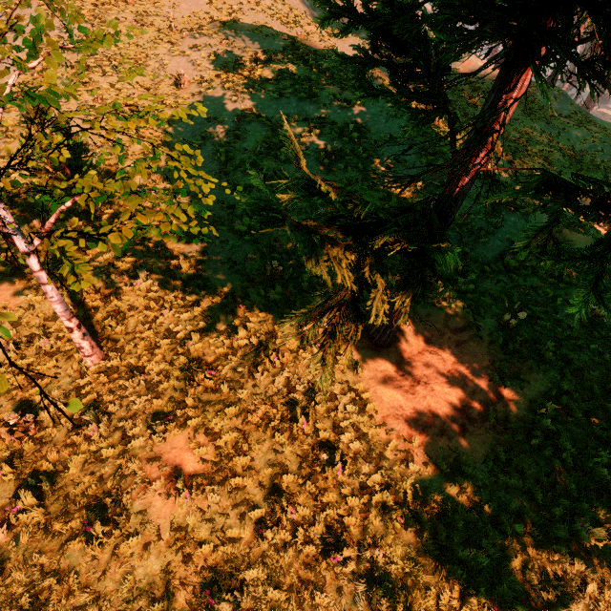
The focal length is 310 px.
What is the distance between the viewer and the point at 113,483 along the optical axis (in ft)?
18.3

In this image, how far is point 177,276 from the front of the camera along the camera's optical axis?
9156 millimetres

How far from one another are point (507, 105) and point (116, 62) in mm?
18052

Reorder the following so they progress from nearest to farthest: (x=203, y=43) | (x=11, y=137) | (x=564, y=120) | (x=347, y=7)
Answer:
(x=347, y=7), (x=11, y=137), (x=203, y=43), (x=564, y=120)

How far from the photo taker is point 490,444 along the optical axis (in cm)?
643

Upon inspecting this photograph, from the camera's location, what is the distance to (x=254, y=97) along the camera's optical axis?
13.8 metres

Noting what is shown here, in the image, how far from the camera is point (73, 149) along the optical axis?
8438mm

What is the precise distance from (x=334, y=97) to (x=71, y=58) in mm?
12790

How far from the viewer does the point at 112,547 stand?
4.98 meters

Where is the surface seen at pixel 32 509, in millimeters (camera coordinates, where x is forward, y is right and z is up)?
(5391, -4809, -3597)

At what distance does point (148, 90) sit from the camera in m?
14.4

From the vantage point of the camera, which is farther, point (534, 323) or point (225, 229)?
point (225, 229)

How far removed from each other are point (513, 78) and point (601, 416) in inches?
294

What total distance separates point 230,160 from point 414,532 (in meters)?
12.9

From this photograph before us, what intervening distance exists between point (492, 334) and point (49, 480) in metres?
10.5

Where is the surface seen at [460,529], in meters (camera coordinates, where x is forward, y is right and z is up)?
(5.38, 2.73, -3.94)

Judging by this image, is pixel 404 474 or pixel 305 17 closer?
pixel 404 474

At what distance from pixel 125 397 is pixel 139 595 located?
140 inches

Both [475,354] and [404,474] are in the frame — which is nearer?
[404,474]

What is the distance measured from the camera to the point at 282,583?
4973 millimetres

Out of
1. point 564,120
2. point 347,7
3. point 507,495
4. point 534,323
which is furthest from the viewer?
point 564,120

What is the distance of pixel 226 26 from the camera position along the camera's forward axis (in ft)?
56.1

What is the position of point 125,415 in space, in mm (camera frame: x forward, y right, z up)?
(6594, -3884, -2380)
